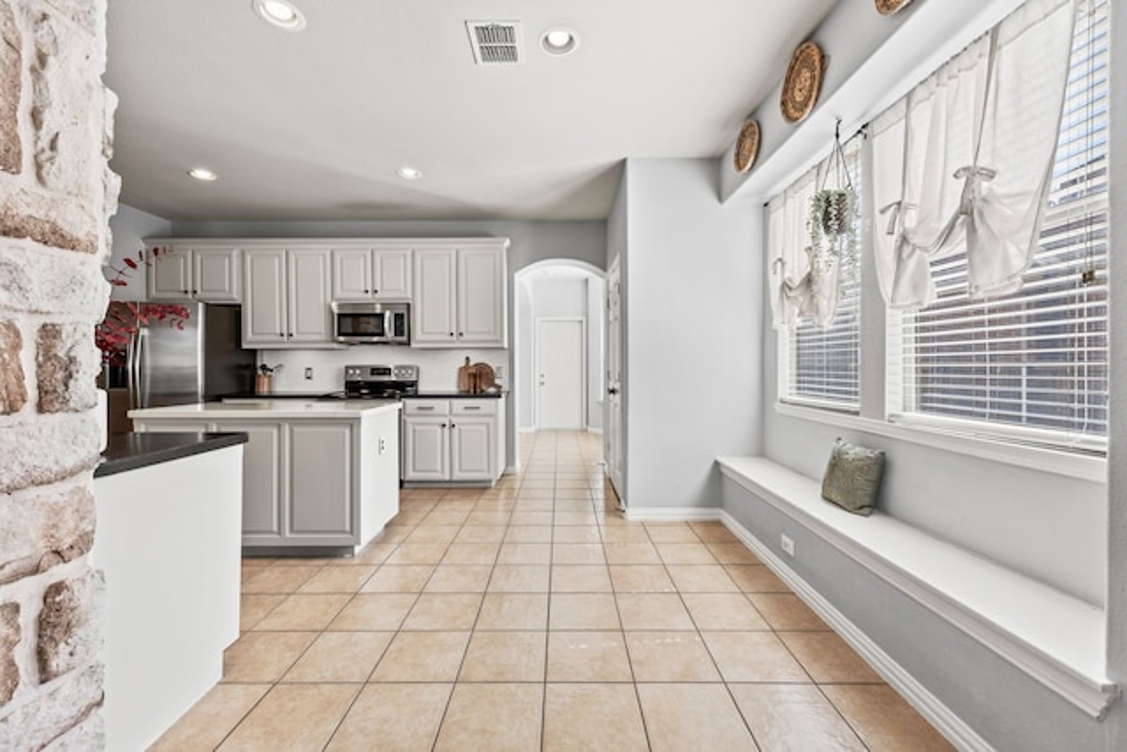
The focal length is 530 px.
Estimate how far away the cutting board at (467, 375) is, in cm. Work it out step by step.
Opposite edges: (468, 355), (466, 394)
True span ≈ 38.6 cm
Span in the image = √((468 - 466)² + (394 - 355)²) = 39 px
Depth = focal length × true span / span in the image = 530 × 38.6 / 39 = 524.6 cm
